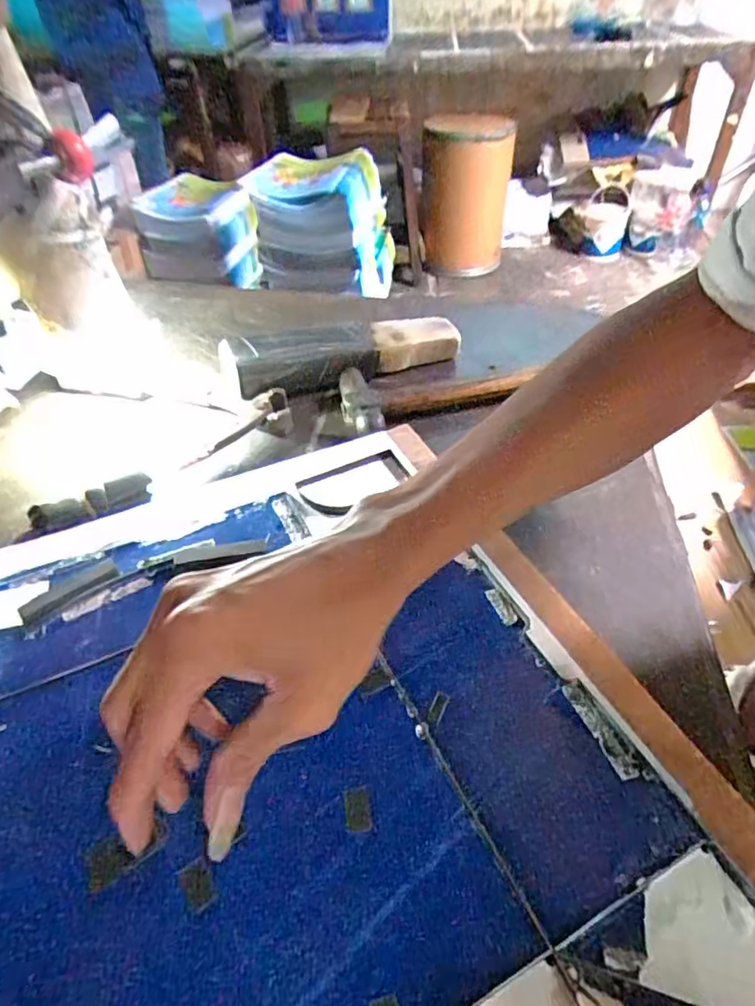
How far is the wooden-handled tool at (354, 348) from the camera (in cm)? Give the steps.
Edges: (220, 374), (462, 340)
True size across the line of sight ≈ 21.8 cm
Size in pixels = √((462 - 220)² + (374 - 340)²) = 244 px
Focal length ≈ 570 px
Distance from the camera = focal length × true size / size in pixels = 570 × 21.8 / 244 = 50.9 cm
